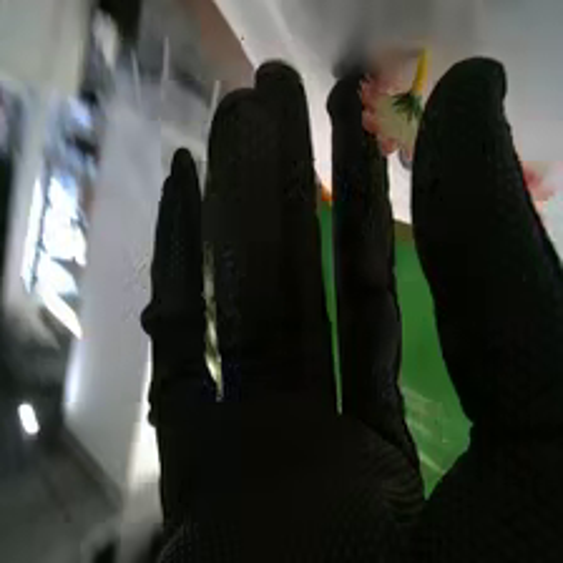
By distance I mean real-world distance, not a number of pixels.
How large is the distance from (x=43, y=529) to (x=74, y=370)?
880 mm

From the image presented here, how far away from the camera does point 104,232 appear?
2870 mm

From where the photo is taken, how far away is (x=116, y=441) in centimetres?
275.4

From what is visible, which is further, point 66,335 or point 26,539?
point 66,335

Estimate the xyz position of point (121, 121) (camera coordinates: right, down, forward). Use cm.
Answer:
(-162.6, -88.7, 282.4)

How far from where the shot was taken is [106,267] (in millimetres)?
2845

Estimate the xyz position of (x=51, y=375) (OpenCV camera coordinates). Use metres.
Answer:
(-2.887, 0.674, 3.489)

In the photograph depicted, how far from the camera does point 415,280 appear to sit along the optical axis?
40.63 inches

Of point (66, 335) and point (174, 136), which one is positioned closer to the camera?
point (174, 136)

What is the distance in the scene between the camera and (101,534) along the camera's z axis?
255.7 cm

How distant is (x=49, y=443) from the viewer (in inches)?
119.43

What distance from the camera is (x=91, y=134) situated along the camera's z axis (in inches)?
144.32

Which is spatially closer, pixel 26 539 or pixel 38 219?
pixel 26 539

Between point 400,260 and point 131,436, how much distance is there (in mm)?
2654

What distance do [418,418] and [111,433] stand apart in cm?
286.4

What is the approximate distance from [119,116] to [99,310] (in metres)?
1.121

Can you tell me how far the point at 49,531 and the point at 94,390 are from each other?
29.12 inches

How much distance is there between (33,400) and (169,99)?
8.406 feet

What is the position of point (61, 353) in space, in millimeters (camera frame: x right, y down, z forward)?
(-2858, 534, 3610)

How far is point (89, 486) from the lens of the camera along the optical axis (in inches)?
112.13

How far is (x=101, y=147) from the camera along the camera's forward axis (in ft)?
9.549
